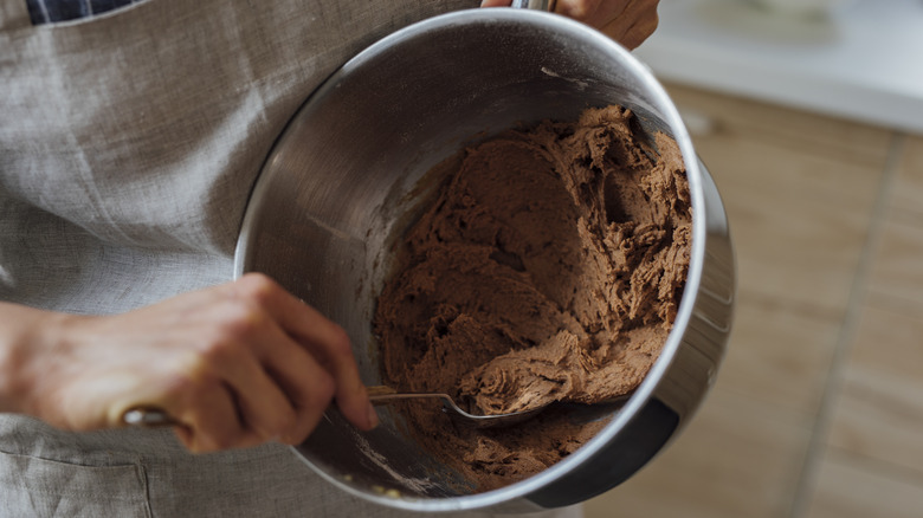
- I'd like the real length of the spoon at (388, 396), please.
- That's around 20.7 cm.
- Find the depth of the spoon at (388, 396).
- Looks like 44.0 cm.
